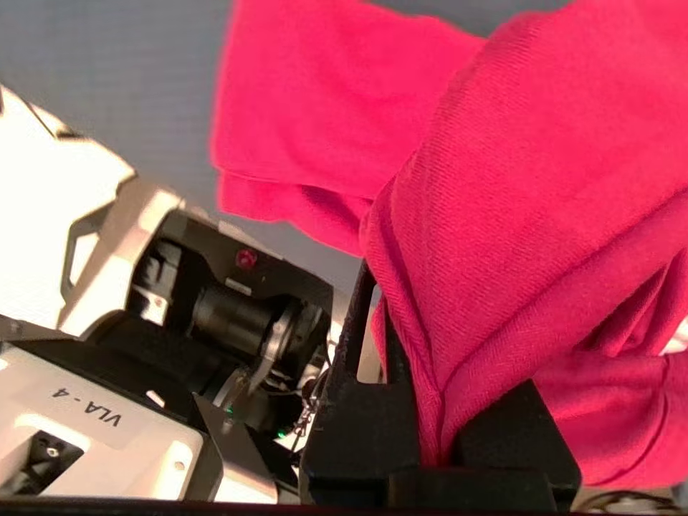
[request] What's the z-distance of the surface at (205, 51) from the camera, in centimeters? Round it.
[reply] 25 cm
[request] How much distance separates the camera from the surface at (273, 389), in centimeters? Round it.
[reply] 79 cm
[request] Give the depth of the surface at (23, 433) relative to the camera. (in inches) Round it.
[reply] 15 in
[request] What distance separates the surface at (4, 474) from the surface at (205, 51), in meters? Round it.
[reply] 0.36 m
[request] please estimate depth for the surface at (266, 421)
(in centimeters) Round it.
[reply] 78 cm
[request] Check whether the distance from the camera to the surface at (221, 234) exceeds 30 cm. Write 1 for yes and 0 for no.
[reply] 1
